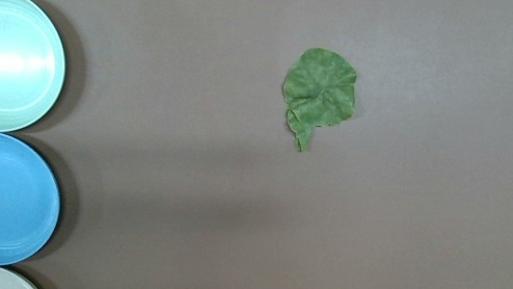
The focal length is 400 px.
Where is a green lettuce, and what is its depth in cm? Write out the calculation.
Location: (320, 97)
Opposite edges: (287, 113), (351, 67)
Apparent size = √((351 - 287)² + (113 - 67)²) = 79 px
Physical size ≈ 11.3 cm
Depth = focal length × physical size / apparent size = 400 × 11.3 / 79 = 57.2 cm
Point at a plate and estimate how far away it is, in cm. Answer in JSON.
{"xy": [20, 57], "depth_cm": 56.3}
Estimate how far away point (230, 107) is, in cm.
58.6
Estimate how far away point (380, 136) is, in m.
0.592
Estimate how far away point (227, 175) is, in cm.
59.9
